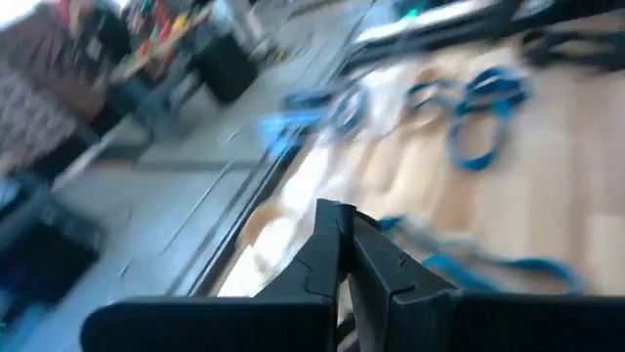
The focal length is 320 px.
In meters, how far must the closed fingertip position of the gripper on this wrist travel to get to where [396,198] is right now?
0.266

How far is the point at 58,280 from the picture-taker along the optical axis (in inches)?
87.60

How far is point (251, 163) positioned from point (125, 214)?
4.223 feet

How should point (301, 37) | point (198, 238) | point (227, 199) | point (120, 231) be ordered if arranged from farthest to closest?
point (301, 37), point (120, 231), point (227, 199), point (198, 238)

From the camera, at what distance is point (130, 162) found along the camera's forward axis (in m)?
3.589

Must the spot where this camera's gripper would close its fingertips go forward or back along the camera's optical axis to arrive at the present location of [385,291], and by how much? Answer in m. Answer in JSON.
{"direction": "back", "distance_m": 0.048}

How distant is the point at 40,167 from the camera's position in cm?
362.4

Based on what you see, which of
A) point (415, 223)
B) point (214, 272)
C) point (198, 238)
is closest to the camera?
point (415, 223)

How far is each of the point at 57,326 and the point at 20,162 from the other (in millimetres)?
2444

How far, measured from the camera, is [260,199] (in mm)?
455

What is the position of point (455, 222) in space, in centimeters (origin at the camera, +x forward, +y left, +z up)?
(30.7, -13.7, -4.2)

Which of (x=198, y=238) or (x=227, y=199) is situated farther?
(x=227, y=199)

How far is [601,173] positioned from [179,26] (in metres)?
3.793

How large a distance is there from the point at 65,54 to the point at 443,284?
4.547 meters

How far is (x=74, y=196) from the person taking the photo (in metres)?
3.586

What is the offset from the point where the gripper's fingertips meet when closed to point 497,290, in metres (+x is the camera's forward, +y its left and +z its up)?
(0.137, -0.134, -0.069)

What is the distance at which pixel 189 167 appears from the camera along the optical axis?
2.805 metres

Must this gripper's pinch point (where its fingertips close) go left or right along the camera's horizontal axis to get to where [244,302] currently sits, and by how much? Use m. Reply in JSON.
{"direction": "left", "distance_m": 0.018}

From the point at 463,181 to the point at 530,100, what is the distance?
143 millimetres

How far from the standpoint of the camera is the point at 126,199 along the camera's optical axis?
2.931 m

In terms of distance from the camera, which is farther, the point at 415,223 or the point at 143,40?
the point at 143,40

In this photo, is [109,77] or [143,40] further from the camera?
[143,40]

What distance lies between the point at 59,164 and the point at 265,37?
10.028 ft

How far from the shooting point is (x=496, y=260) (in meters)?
0.260

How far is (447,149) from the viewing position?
380 mm

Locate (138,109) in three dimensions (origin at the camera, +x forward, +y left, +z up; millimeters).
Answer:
(3300, 1852, 732)

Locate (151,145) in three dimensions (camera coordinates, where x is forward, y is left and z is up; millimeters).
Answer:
(3660, 1891, 390)
